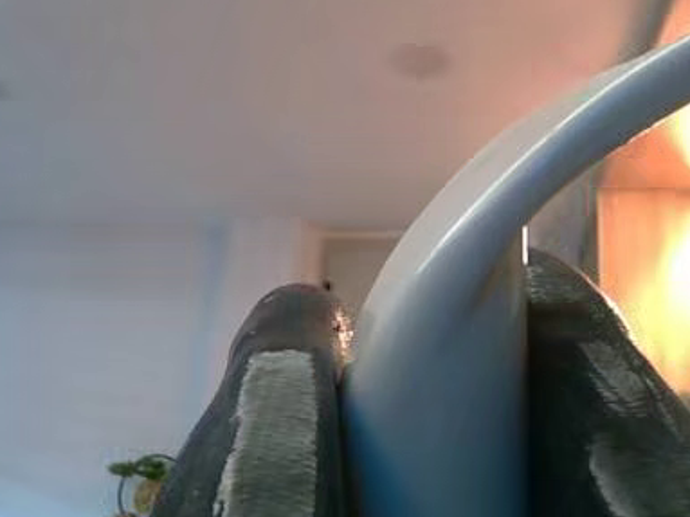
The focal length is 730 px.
At what distance from the camera does pixel (512, 454) appear?
A. 131 mm
B. 69 mm
=> B.
How far is it from pixel (507, 249) over to pixel (445, 357) (mm)?
=> 12 mm.
What's the camera depth reading for pixel (615, 94)?
A. 107 mm
B. 42 mm
C. 26 mm
D. 67 mm
=> D.
